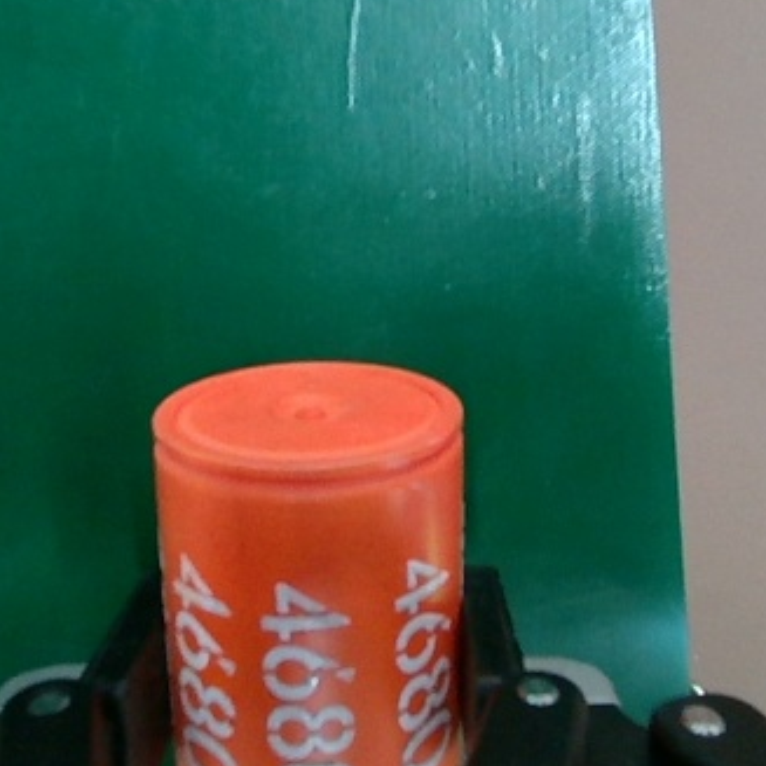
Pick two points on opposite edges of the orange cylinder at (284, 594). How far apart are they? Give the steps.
True size ≈ 4.2 cm
Opposite edges: (165, 594), (460, 594)
Size in the image = 460 - 165 = 295 px
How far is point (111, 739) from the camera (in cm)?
11.9
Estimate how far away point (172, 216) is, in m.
0.150
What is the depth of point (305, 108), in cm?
15.2
